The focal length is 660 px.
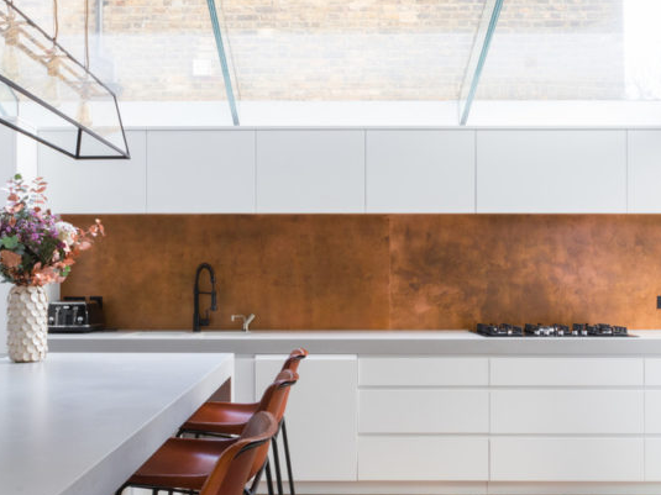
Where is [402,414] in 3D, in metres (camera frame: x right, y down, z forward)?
(0.41, 0.94, 3.68)

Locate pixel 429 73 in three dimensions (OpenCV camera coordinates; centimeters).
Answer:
(60, -106, 403)

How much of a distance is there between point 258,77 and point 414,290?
5.57ft

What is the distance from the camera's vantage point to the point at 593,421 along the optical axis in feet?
12.0

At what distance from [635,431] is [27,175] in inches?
150

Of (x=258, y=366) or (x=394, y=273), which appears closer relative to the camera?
(x=258, y=366)

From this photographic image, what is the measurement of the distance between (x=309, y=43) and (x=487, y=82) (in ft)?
3.69

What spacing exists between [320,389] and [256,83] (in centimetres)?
191

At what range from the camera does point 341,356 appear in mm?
3751

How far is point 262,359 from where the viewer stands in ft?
12.2

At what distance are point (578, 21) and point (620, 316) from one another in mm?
1913

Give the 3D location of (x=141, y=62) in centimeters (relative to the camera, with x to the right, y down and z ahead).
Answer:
(-112, -110, 391)

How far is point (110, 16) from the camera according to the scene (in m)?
3.60

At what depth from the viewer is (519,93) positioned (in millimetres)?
4172

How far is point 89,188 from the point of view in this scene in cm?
399

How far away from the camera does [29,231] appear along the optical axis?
7.95 feet

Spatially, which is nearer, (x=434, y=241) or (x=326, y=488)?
(x=326, y=488)

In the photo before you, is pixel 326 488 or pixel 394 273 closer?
pixel 326 488

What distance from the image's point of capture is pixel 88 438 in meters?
1.25

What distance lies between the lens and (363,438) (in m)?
3.67

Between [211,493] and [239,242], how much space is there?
3337 millimetres
